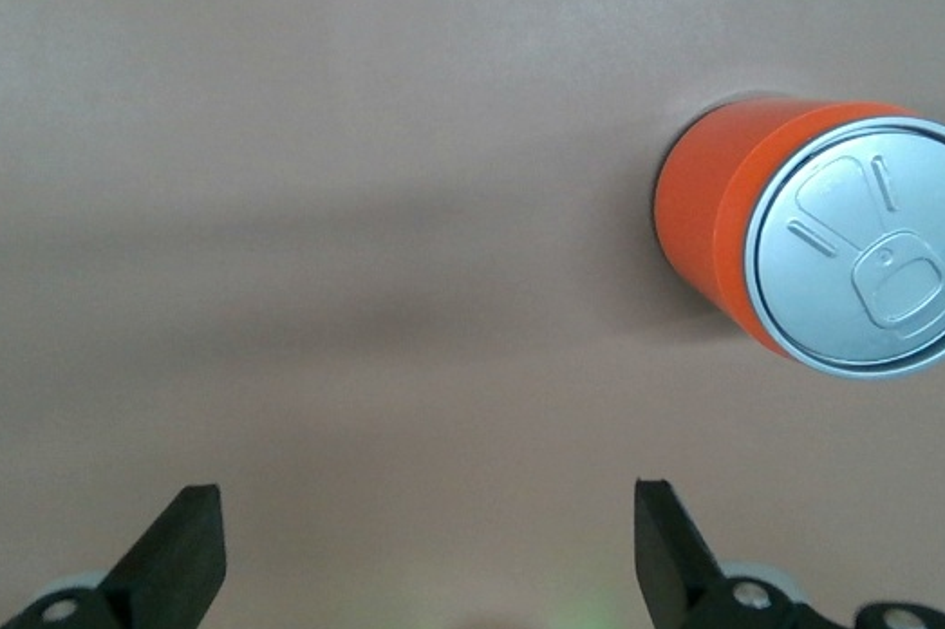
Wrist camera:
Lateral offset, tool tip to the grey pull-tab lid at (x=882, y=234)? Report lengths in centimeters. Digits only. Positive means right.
26.1
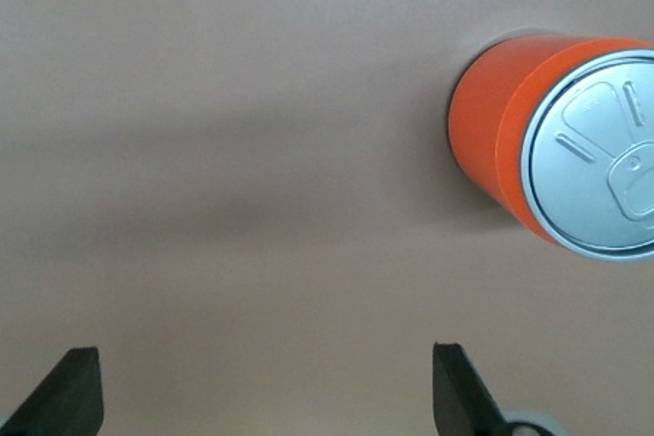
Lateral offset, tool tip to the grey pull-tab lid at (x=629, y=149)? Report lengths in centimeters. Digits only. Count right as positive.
25.9
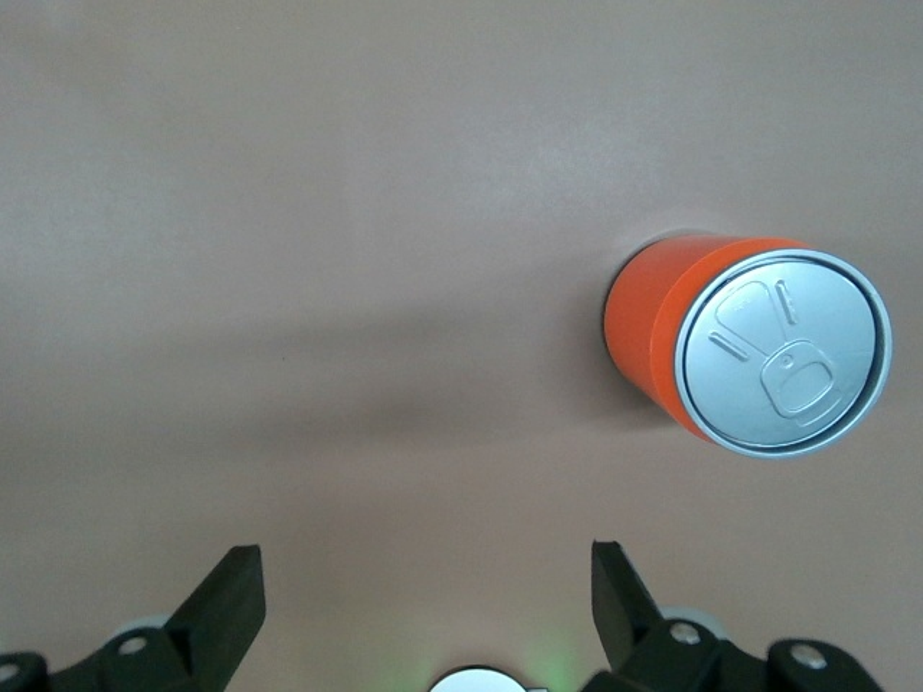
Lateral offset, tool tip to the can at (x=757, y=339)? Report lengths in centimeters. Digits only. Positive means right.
23.6
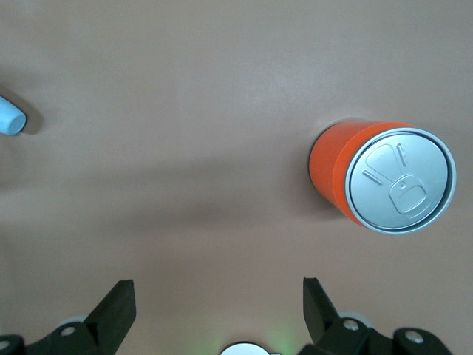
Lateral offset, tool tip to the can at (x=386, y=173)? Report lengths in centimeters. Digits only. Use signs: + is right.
23.4
